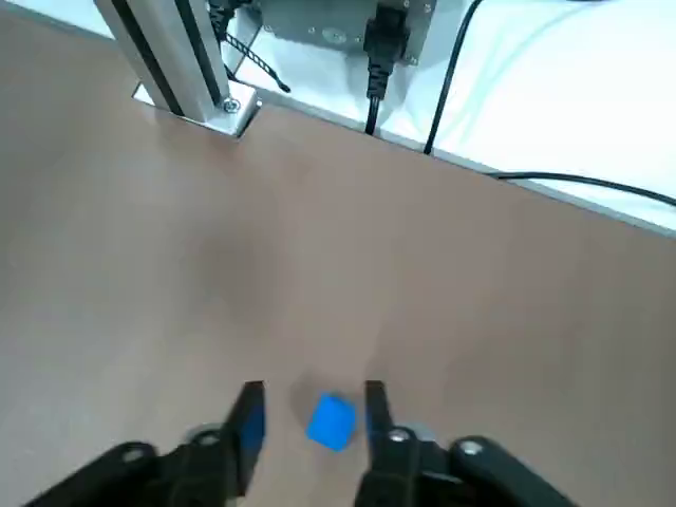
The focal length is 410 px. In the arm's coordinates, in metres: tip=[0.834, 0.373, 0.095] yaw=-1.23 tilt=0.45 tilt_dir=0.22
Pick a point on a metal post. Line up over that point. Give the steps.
Metal post: pixel (179, 63)
Spot straight below the gripper: (317, 397)
Offset right in the image ≈ -0.077 m
Offset up in the image ≈ 0.172 m
Image right, in the arm's axes = (cos(yaw), sin(yaw)) = (cos(-1.23), sin(-1.23)) = (0.334, -0.942)
Image up, in the arm's axes = (-sin(yaw), cos(yaw)) = (0.942, 0.334)
Move = offset right · image right + offset up · image up = -0.077 · (0.334, -0.942) + 0.172 · (0.942, 0.334) = (0.136, 0.130) m
Goal = tip + move = (0.834, 0.373) + (0.136, 0.130) = (0.970, 0.503) m
Distance to move = √(0.136² + 0.130²) = 0.188 m
Lined up to begin with (within 0.02 m)? 0.188 ≥ 0.02, so no
